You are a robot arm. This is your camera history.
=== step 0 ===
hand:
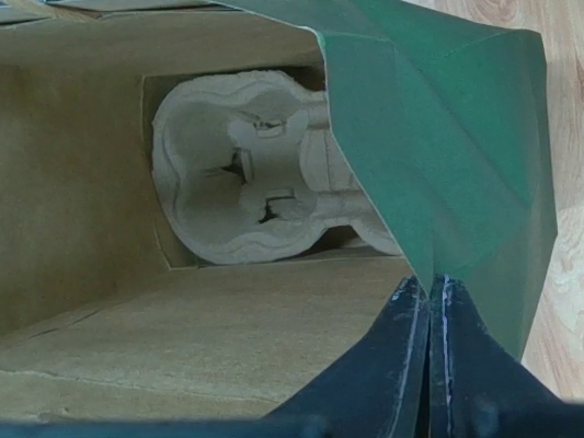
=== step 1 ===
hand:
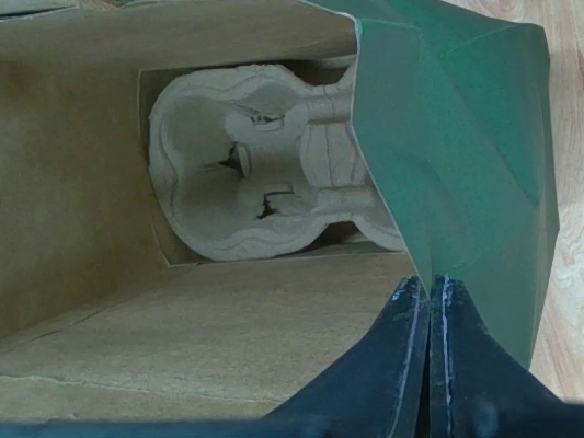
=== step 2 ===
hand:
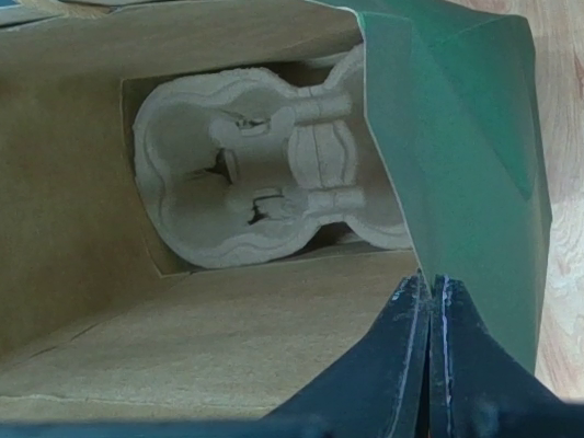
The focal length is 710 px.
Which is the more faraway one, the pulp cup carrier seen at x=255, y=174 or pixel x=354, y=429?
pulp cup carrier seen at x=255, y=174

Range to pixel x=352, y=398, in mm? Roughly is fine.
85

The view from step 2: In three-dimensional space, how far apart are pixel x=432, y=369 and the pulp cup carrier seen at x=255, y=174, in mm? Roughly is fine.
313

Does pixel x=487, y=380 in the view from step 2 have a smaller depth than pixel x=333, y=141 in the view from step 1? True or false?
true

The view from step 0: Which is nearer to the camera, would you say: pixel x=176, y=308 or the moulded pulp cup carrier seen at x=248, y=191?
pixel x=176, y=308

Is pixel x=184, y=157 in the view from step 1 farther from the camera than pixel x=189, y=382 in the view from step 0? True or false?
true

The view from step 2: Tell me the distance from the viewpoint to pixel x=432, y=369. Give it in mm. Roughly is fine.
94

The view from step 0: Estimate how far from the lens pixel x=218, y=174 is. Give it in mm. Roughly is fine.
410

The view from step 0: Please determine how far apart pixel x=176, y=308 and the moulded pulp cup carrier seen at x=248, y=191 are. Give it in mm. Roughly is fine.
106

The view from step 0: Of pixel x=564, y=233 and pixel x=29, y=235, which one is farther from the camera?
pixel x=564, y=233

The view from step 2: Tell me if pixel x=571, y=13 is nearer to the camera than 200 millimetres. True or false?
false

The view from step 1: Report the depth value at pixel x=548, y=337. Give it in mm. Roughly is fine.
414

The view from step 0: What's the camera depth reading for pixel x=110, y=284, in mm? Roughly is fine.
371

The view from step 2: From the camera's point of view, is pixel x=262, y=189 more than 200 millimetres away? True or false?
true

